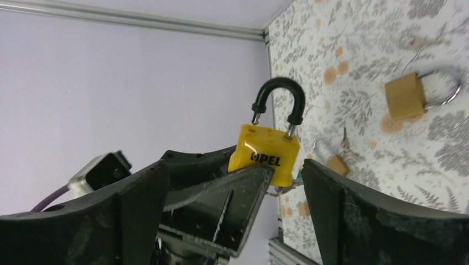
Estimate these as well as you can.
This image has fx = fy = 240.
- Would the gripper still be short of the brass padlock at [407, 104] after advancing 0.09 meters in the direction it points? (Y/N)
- Y
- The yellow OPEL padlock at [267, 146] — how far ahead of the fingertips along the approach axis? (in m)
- approx. 0.017 meters
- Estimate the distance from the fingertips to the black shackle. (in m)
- approx. 0.062 meters
